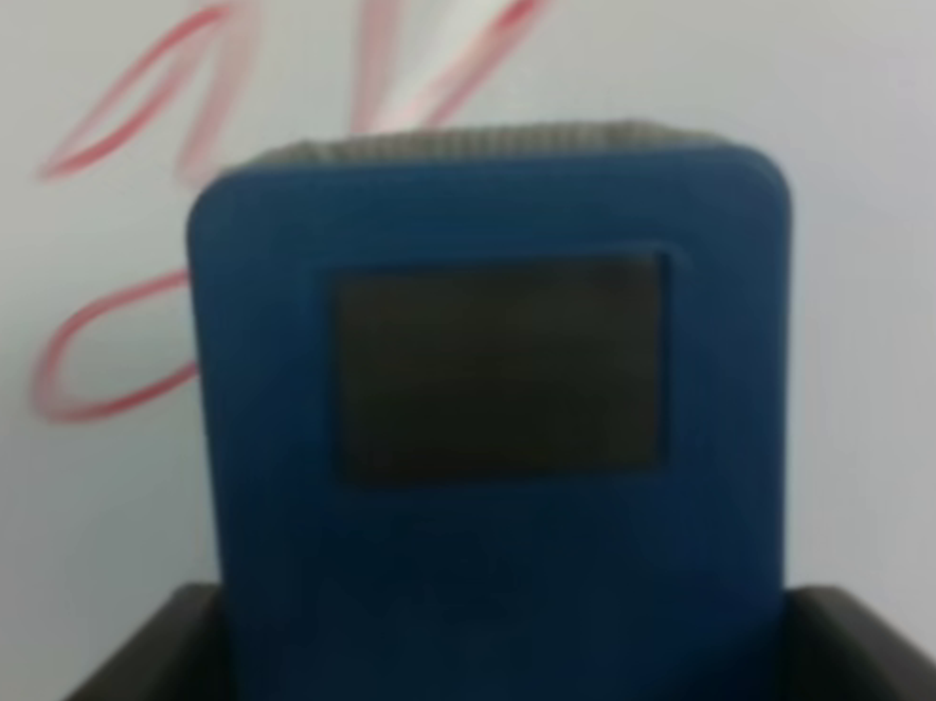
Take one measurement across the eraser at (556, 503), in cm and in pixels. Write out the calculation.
True size ≈ 5.0 cm
Edge pixels: (216, 503), (783, 503)
Size in pixels = 783 − 216 = 567 px
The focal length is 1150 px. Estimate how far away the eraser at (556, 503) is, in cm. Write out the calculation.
Distance from the camera = focal length × true size / size in pixels = 1150 × 5.0 / 567 = 10.1 cm
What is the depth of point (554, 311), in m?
0.099
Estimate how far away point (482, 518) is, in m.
0.102
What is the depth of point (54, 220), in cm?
21.7
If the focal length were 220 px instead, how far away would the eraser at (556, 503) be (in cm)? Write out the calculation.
Distance from the camera = focal length × true size / size in pixels = 220 × 5.0 / 567 = 1.9 cm
